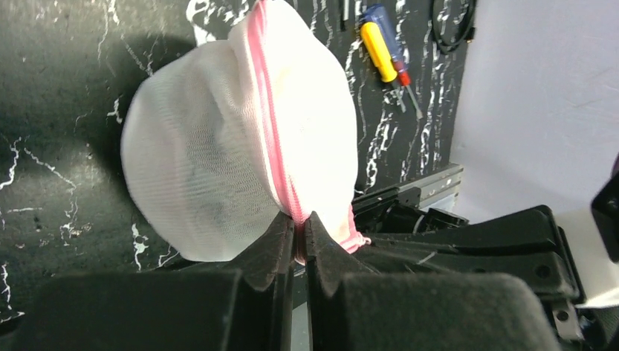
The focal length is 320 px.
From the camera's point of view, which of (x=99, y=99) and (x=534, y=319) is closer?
(x=534, y=319)

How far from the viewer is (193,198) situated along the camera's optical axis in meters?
0.174

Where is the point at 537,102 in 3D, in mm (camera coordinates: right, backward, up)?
(408, -576, 131)

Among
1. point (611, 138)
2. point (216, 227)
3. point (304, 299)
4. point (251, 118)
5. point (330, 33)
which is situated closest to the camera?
point (251, 118)

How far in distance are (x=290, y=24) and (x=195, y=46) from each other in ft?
0.412

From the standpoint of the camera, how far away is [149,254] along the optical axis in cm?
26.2

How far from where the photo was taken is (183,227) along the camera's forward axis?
18.7cm

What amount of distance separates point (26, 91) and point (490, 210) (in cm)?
74.0

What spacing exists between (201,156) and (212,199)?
0.92 inches

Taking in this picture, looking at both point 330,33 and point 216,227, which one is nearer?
point 216,227

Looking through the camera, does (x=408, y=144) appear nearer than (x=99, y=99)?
No

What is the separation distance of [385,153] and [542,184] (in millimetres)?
343

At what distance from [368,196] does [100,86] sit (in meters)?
0.364

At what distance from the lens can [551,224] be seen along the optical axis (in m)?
0.200

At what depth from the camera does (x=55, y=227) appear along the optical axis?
210mm

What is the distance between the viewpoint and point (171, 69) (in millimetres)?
195

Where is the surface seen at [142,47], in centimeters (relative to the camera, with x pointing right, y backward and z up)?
(-11.7, -22.2, 8.9)

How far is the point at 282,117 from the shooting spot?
0.128m

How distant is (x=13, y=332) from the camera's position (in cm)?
21.0

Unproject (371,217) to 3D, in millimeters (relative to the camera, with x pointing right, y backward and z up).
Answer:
(94, -487, -63)

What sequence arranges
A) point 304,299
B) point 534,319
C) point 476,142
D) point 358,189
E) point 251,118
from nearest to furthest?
point 534,319 → point 251,118 → point 304,299 → point 358,189 → point 476,142

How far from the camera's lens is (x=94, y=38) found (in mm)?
201

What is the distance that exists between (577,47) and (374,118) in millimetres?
380
